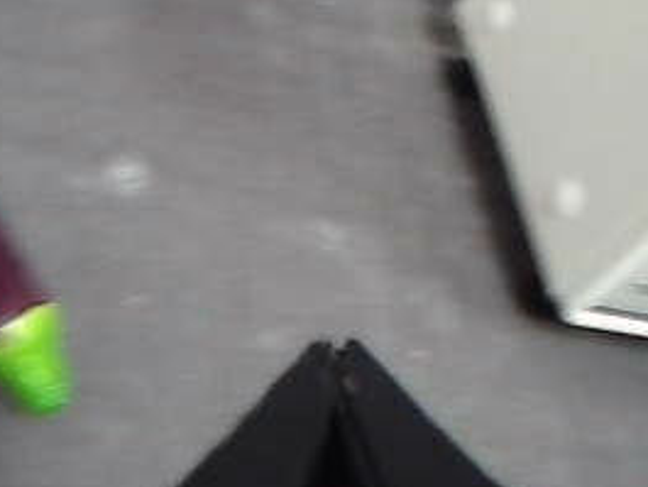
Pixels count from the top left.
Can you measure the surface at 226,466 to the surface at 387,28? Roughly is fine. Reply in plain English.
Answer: Just about 521 mm.
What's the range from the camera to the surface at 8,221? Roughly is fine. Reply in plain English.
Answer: Estimated at 402 mm.
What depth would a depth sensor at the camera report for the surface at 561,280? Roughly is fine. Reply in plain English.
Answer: The depth is 480 mm.
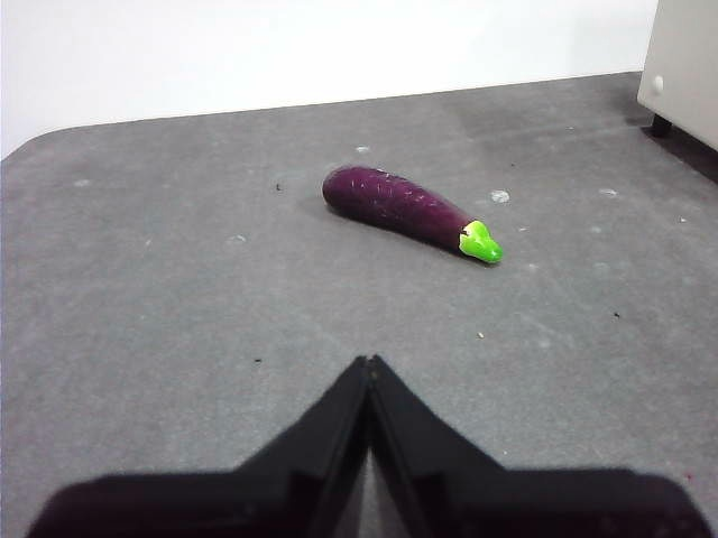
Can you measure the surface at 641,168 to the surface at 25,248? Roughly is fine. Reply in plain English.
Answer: Just about 547 mm.
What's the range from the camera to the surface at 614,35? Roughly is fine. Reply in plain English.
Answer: Estimated at 713 mm.
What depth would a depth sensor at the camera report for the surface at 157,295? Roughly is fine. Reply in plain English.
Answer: The depth is 361 mm.
